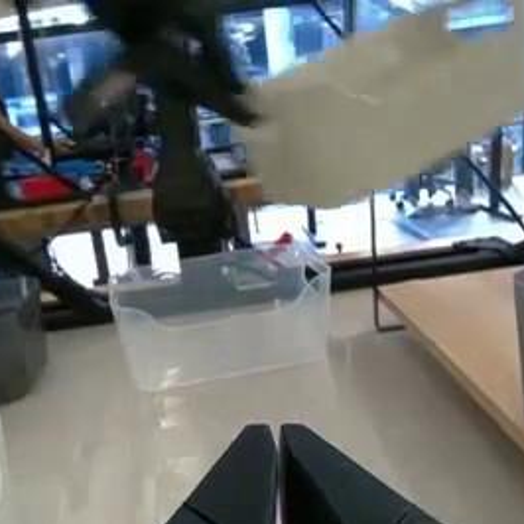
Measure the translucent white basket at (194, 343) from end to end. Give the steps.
Actual size ≈ 18.9 cm
Edges: (120, 335), (330, 295)
Size in the image = √((330 − 120)² + (335 − 295)²) = 214 px
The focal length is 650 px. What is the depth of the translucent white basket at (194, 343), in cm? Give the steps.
Depth = focal length × actual size / size in the image = 650 × 18.9 / 214 = 57.4 cm
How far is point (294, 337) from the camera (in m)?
0.593
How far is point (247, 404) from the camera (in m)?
0.537
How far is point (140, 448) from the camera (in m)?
0.495
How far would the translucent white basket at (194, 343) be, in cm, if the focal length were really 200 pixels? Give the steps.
Depth = focal length × actual size / size in the image = 200 × 18.9 / 214 = 17.7 cm
